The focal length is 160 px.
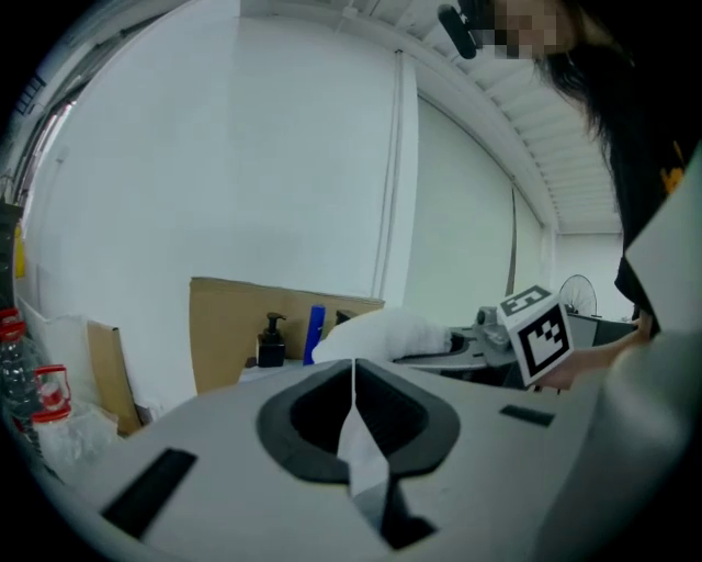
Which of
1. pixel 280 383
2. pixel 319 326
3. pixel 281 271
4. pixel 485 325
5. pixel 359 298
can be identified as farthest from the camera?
pixel 359 298

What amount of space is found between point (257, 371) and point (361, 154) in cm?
75.7

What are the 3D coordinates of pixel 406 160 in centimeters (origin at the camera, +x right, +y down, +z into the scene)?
(21.7, -47.8, 56.9)

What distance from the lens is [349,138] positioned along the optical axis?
50.4 centimetres

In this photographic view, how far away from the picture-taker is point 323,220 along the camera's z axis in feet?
1.62

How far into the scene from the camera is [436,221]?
88.5 cm

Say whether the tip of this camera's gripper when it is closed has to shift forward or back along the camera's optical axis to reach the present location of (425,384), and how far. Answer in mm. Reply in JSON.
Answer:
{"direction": "back", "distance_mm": 40}

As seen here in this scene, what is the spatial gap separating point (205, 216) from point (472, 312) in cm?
160.2

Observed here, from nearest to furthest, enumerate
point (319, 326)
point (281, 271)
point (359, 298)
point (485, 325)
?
point (485, 325), point (319, 326), point (281, 271), point (359, 298)

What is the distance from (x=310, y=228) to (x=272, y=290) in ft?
0.70

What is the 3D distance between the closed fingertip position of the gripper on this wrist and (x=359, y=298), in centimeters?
41.7

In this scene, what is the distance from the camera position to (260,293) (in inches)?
16.61

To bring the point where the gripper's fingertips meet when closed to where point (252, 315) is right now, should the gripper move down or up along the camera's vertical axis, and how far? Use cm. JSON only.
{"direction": "down", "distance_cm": 4.9}

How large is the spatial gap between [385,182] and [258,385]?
67.3 cm

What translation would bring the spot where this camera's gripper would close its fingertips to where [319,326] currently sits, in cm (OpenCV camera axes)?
(-8.7, 6.1, 27.4)

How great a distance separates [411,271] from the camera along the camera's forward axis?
82.9cm

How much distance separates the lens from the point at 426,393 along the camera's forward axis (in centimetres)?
6.2

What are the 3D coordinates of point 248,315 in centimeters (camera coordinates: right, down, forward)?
(-29.0, 10.2, 41.1)

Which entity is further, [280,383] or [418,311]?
[418,311]

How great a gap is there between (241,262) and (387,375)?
48.3 cm

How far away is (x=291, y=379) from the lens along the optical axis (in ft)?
0.25

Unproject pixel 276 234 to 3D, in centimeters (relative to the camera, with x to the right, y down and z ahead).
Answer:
(-22.0, -13.0, 44.9)

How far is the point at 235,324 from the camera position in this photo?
0.40 metres

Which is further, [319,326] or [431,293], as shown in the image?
[431,293]

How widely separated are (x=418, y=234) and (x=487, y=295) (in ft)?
3.18

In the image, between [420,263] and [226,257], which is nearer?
[226,257]

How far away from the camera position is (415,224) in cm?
82.2
